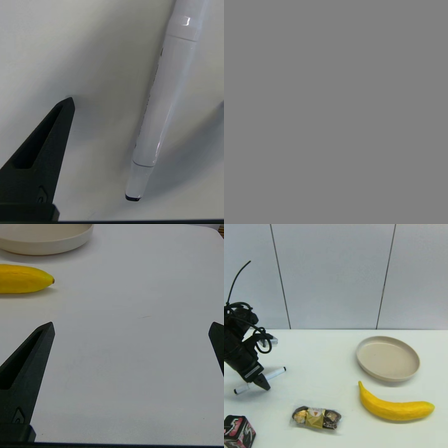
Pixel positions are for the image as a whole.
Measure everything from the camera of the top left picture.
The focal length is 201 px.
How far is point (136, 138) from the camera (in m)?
0.140
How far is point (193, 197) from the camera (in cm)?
16.8
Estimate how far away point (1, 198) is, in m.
0.061
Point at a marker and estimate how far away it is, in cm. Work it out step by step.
Pixel: (161, 102)
Opposite edges: (148, 95), (177, 102)
Size in the image = √((177 − 148)² + (102 − 95)²) = 30 px
True size ≈ 1.7 cm
Distance = focal length × true size / size in the image = 201 × 1.7 / 30 = 11.4 cm
